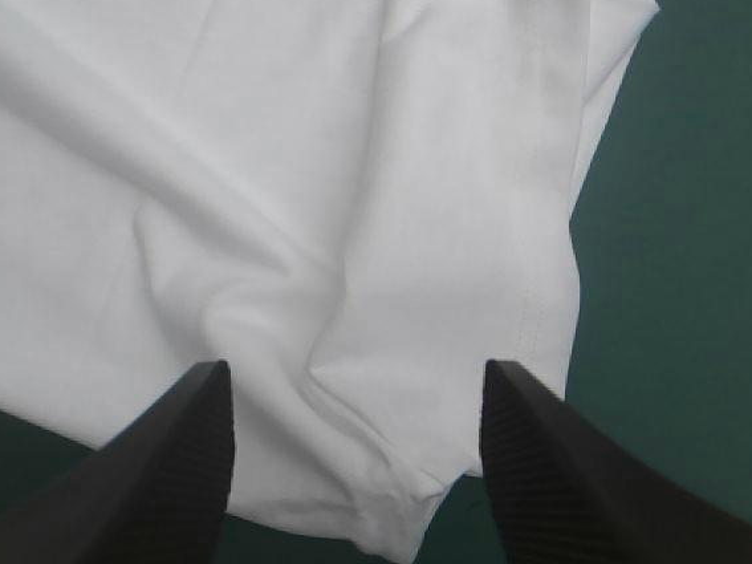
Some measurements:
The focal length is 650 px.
Relative to the gripper, the cover at pixel (479, 214) is on the right.
With respect to the fingers, the T-shirt at pixel (321, 187) is located on the left.
For the fingertips to be even with the cover at pixel (479, 214), the arm must advance 13.5 centimetres.
From where the picture was taken, the T-shirt at pixel (321, 187) is about 26.0 centimetres away.
